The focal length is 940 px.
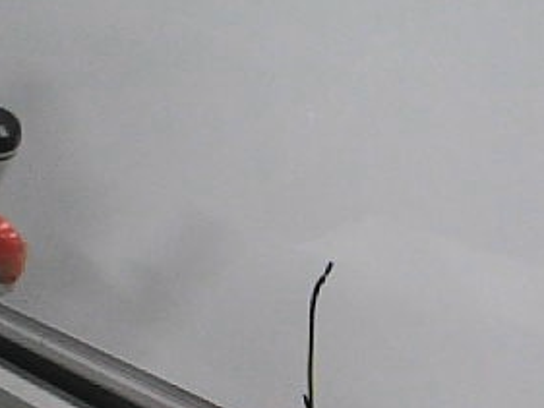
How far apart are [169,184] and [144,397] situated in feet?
0.378

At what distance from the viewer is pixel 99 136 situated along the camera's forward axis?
0.439 metres

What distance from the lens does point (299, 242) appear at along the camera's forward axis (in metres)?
0.370

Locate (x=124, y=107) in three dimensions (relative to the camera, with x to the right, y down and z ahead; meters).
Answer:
(-0.062, -0.041, 0.420)

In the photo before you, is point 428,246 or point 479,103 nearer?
point 479,103

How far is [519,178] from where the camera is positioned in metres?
0.292

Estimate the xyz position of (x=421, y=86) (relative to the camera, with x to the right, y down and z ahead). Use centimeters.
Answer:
(4.9, -3.9, 30.9)

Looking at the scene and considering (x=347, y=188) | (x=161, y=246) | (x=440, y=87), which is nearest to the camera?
(x=440, y=87)

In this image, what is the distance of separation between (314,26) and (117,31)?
11.0 cm

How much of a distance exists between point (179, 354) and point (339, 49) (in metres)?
0.181

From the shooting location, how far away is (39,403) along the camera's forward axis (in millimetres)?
544

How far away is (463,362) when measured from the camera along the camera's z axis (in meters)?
0.329

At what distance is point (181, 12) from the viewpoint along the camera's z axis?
1.245ft

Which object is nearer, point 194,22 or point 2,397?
point 194,22

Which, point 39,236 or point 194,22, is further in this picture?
point 39,236

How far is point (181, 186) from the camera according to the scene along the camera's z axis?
409mm

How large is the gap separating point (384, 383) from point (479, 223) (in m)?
0.085

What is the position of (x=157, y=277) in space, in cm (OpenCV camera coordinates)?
(-5.2, 3.4, 43.9)

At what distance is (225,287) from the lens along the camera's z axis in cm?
40.7

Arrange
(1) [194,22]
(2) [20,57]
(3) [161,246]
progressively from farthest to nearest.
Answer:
(2) [20,57] → (3) [161,246] → (1) [194,22]

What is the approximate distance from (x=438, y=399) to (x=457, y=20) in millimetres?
138

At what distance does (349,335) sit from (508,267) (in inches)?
3.23

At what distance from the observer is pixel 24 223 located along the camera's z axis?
1.657 ft
